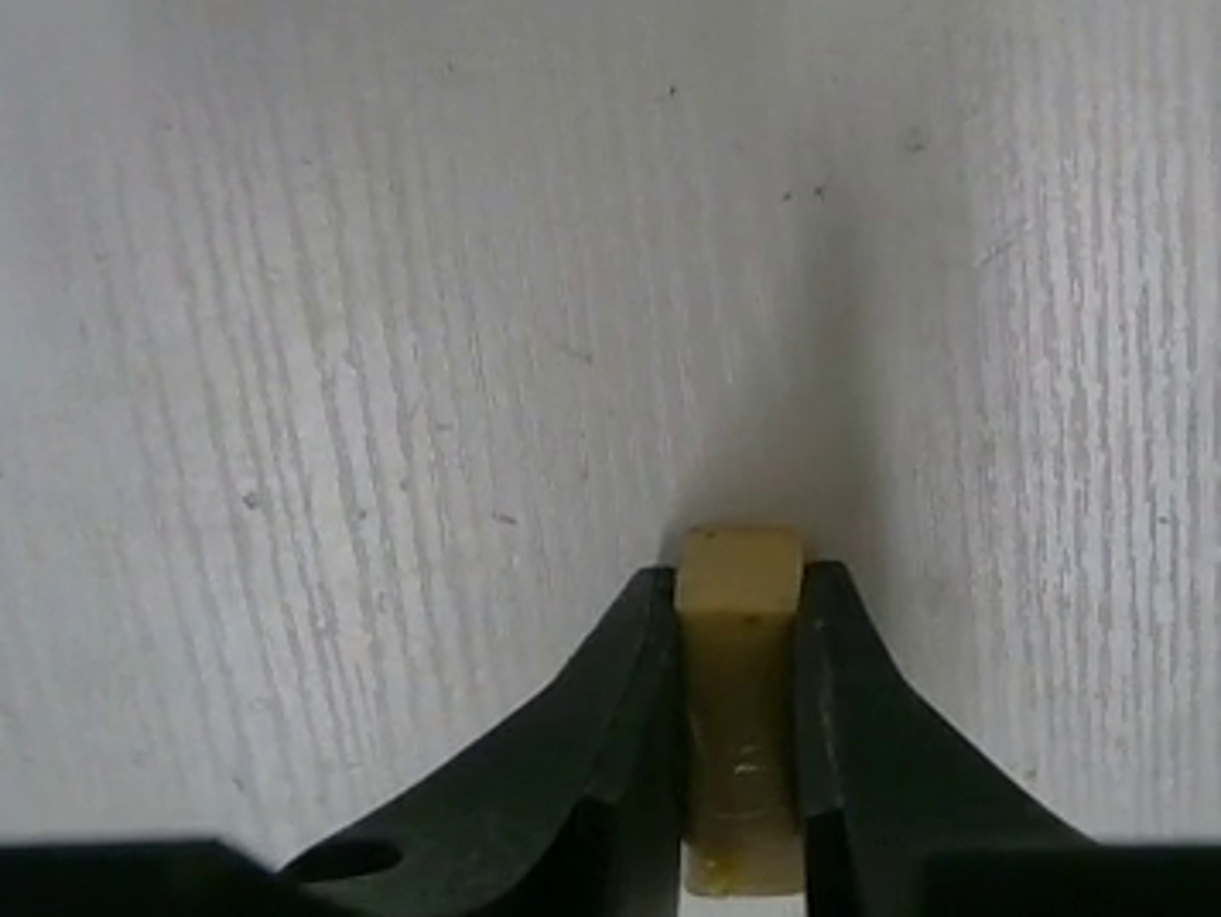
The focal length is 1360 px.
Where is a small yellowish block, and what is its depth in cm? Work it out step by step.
Pixel: (743, 703)
Endpoints: (740, 528), (740, 894)
Size in pixels = 894 − 528 = 366 px
True size ≈ 3.7 cm
Distance from the camera = focal length × true size / size in pixels = 1360 × 3.7 / 366 = 13.7 cm
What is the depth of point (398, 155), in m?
0.137
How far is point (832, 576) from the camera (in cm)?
14.0
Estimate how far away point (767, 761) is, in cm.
13.1
